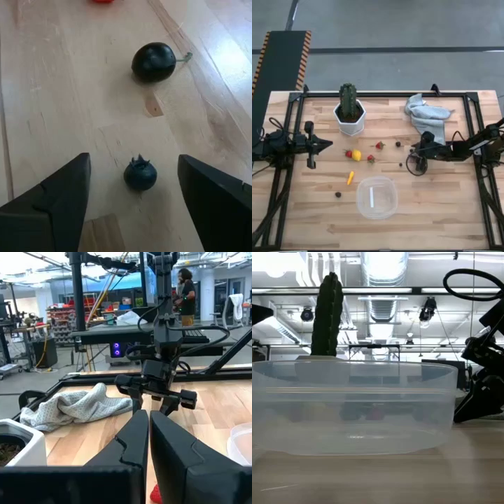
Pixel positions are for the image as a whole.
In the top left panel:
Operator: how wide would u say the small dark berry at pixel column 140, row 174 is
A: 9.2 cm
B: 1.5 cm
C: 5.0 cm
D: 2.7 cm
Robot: B
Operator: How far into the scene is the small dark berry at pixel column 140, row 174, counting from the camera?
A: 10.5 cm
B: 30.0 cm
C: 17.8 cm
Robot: A
